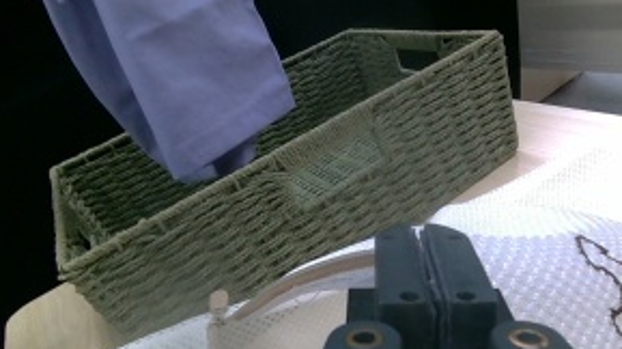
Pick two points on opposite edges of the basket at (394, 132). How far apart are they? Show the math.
True size ≈ 37.2 cm
Opposite edges: (59, 268), (504, 73)
Apparent size = √((504 - 59)² + (268 - 73)²) = 486 px
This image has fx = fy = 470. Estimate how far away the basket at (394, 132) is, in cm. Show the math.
Depth = focal length · true size / apparent size = 470 · 37.2 / 486 = 36.0 cm
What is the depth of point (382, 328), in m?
0.073
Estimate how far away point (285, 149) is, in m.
0.328
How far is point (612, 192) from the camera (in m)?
0.360
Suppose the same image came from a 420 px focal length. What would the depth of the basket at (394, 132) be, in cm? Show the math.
Depth = focal length · true size / apparent size = 420 · 37.2 / 486 = 32.1 cm
